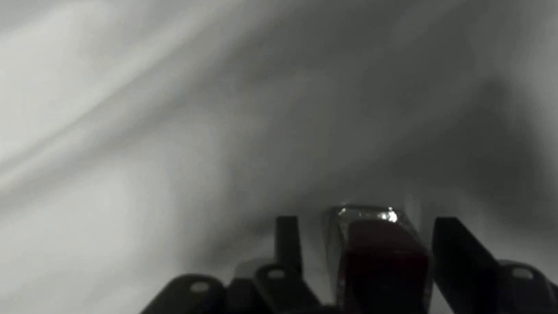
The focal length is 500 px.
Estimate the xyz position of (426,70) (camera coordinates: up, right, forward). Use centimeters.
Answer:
(2.8, 4.9, 16.9)

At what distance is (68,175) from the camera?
181mm

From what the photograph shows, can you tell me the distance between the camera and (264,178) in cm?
17.9

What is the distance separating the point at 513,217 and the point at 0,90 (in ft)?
0.607

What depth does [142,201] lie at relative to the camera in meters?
0.182

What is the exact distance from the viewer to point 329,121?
17.3 cm

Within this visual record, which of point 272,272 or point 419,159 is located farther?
point 419,159

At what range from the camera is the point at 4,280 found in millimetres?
191

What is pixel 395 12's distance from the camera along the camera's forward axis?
165 mm

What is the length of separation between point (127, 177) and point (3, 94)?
0.166 ft

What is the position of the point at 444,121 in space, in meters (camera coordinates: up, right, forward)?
(0.012, 0.056, 0.172)

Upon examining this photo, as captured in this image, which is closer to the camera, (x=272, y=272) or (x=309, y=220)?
(x=272, y=272)

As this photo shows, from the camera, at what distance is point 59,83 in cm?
17.4

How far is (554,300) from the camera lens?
114 millimetres

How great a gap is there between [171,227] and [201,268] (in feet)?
0.063

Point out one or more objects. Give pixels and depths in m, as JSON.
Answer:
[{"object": "dark red nail polish bottle", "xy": [387, 253], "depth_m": 0.138}]

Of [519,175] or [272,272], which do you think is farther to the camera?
[519,175]

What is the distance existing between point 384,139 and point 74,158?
11.0cm
